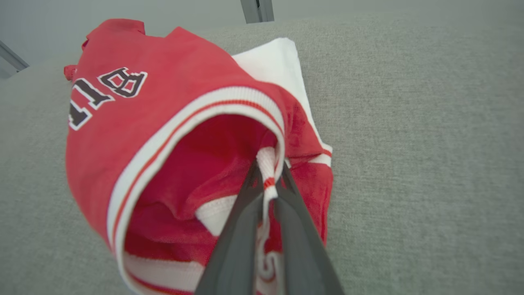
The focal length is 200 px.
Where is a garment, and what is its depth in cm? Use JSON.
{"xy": [142, 87], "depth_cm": 13.1}
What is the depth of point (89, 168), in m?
0.091
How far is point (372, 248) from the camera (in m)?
0.092
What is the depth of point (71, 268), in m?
0.115
